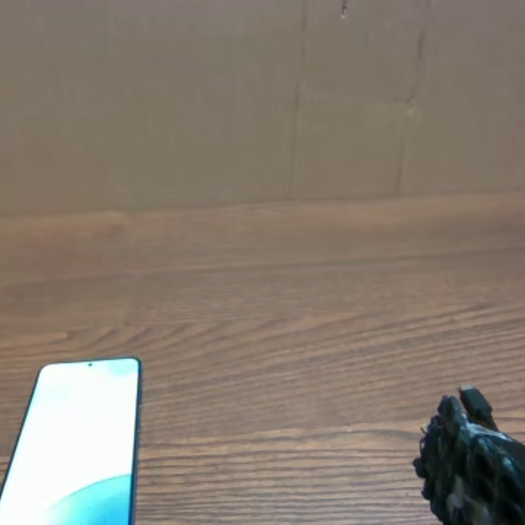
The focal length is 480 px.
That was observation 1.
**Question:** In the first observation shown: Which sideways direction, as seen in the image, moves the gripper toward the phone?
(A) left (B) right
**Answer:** A

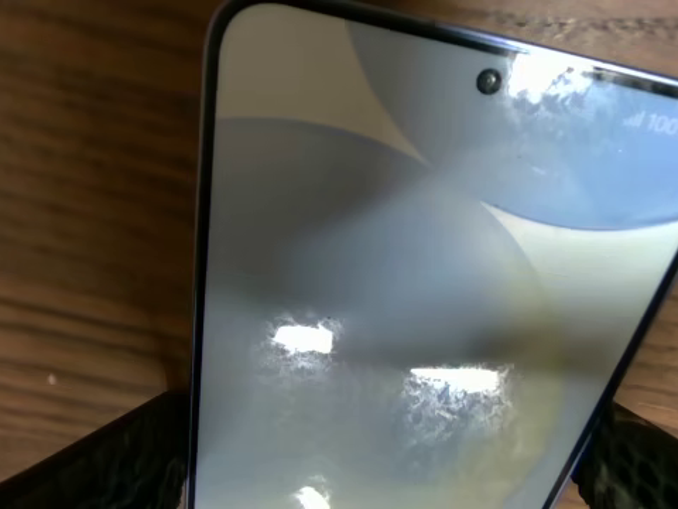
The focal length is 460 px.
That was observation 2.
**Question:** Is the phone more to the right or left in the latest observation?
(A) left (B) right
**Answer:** B

